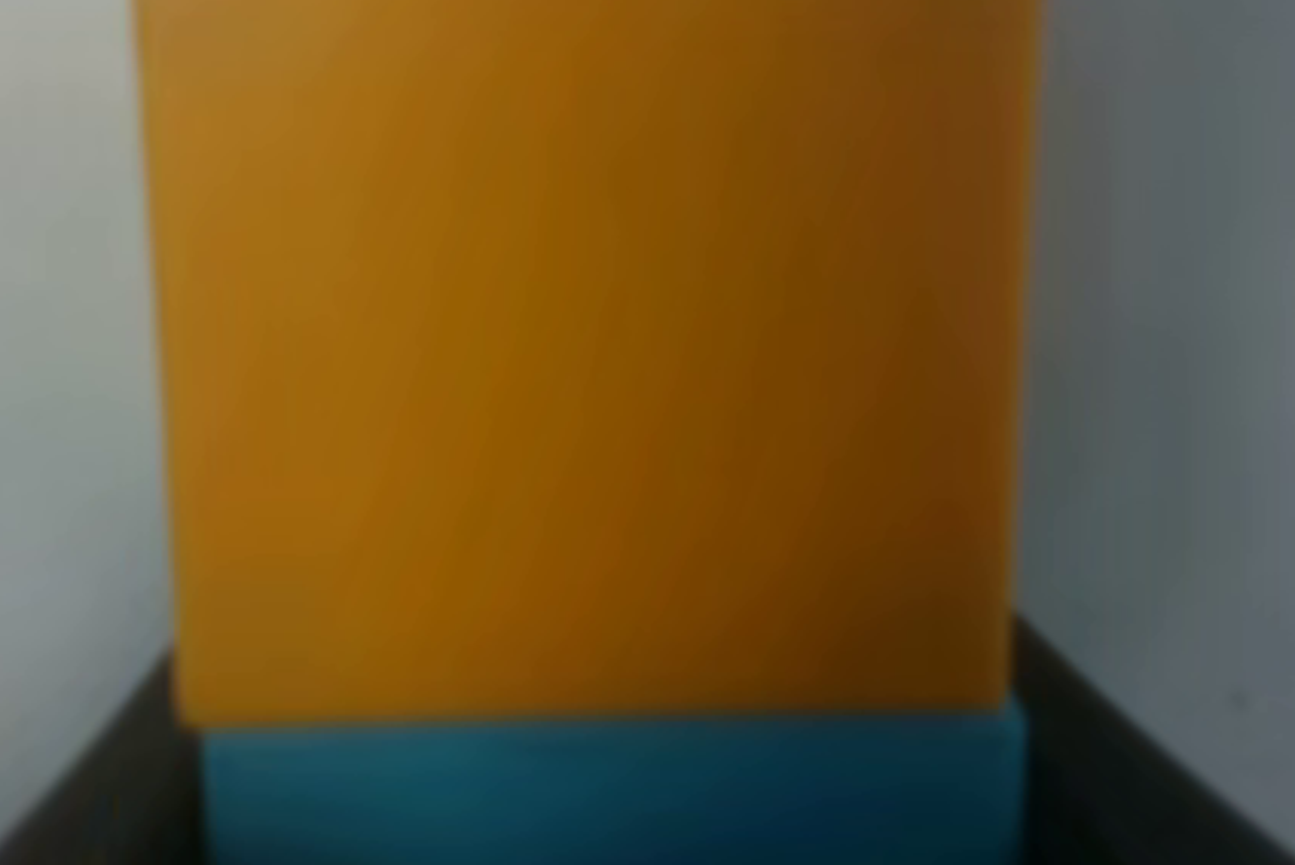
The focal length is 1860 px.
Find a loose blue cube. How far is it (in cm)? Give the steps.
Location: (609, 829)
Opposite edges: (209, 862), (1018, 832)
Apparent size = √((1018 - 209)² + (862 - 832)²) = 810 px
Real size ≈ 4.4 cm
Depth = focal length · real size / apparent size = 1860 · 4.4 / 810 = 10.1 cm
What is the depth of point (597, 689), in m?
0.099
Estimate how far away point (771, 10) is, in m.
0.090
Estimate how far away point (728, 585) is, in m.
0.097
